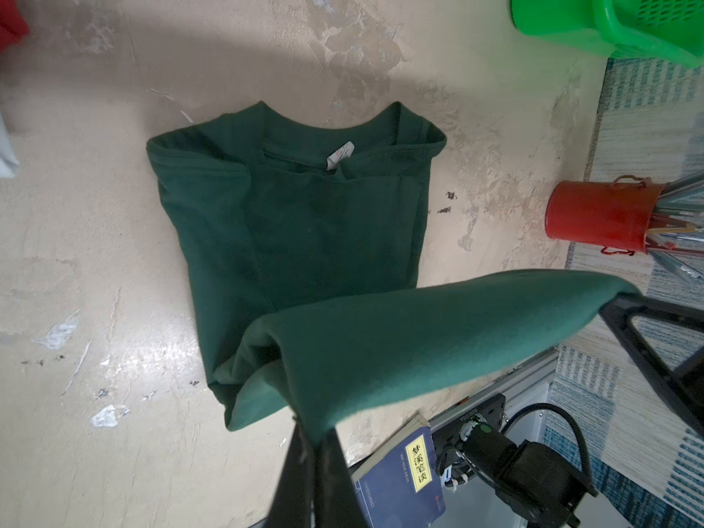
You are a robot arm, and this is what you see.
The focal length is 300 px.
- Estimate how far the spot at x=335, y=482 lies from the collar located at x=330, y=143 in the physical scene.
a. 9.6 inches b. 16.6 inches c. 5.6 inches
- a.
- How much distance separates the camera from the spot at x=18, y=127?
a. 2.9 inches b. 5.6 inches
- b.
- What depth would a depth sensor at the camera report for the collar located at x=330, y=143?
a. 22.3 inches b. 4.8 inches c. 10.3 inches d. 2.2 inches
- c.
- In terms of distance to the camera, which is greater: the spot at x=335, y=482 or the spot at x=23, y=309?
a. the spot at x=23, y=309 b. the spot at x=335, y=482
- a.
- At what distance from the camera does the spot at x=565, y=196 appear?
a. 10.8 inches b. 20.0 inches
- b.
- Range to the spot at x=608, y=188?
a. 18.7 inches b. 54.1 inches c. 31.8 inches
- a.
